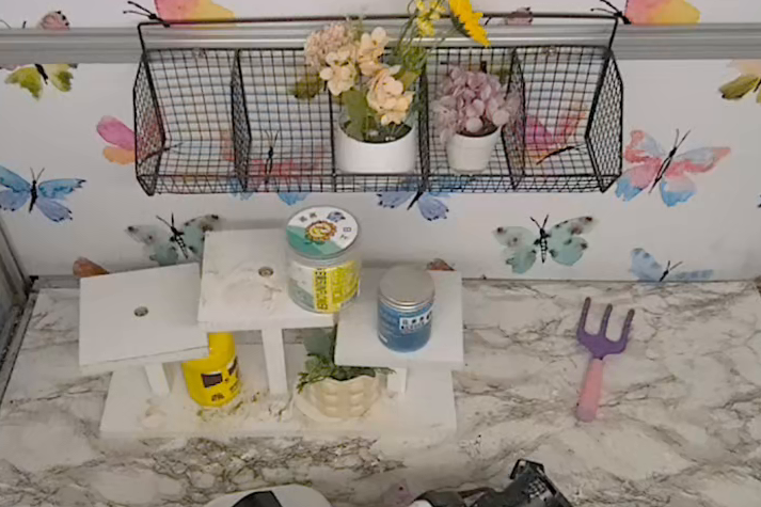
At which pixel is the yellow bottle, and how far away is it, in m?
(213, 379), 1.025 m
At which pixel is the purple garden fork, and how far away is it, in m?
(601, 344), 1.164 m
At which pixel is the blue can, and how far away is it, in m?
(406, 292), 0.898 m
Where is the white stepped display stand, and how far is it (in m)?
(215, 342), 0.979 m
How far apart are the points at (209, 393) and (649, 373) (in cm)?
60.8
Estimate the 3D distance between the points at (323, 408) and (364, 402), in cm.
5.5
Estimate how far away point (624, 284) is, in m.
1.24
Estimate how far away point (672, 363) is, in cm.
114.4
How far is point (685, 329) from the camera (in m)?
1.19
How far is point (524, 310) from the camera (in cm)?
121.5
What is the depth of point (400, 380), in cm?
106.7
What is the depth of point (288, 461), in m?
1.04
